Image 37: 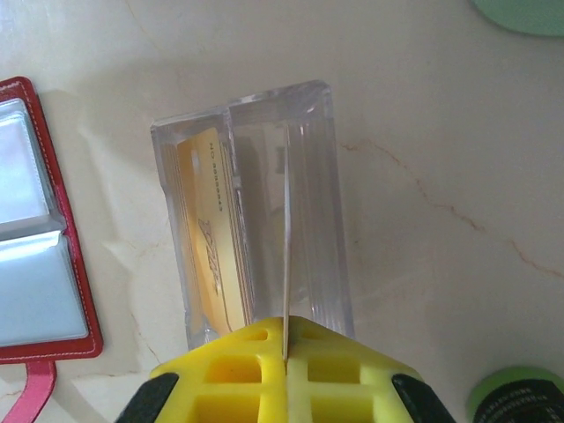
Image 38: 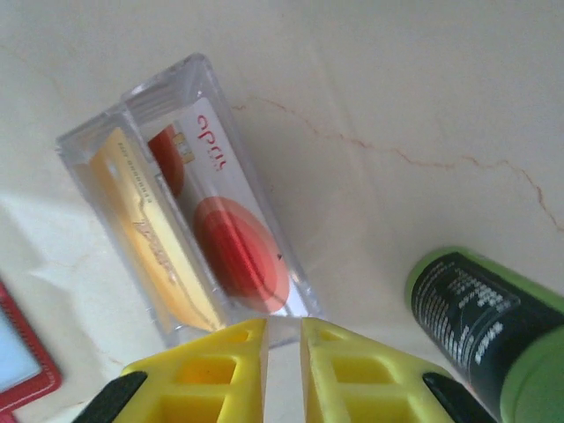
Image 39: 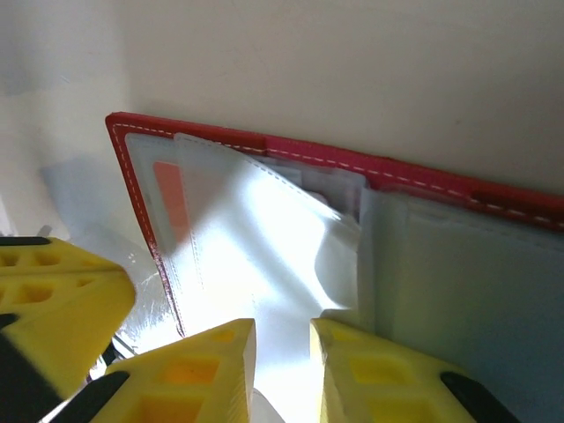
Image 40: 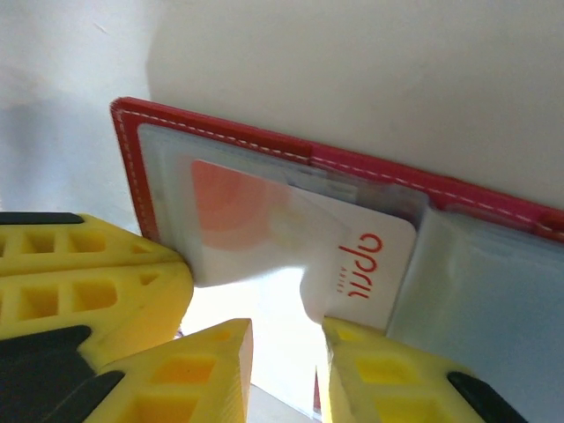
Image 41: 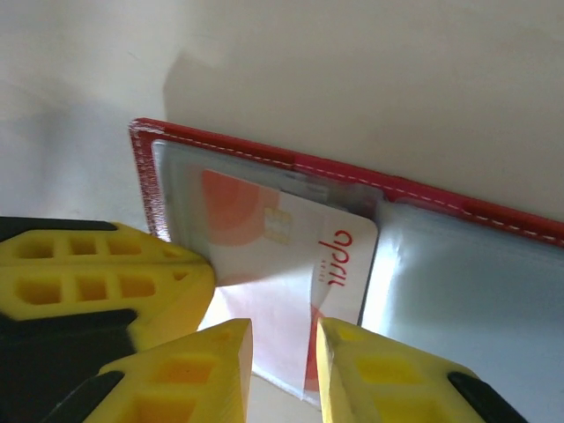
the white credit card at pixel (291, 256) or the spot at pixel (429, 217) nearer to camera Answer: spot at pixel (429, 217)
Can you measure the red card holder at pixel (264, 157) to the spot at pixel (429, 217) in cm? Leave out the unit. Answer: 4.6
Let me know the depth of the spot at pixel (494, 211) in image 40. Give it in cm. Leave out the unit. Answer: 6.0
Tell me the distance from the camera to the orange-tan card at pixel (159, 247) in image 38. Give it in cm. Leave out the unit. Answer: 14.7
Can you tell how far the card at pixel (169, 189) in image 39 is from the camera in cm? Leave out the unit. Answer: 10.7
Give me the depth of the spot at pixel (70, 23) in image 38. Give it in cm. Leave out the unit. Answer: 16.1
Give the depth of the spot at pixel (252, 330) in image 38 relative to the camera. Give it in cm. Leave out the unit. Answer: 8.2
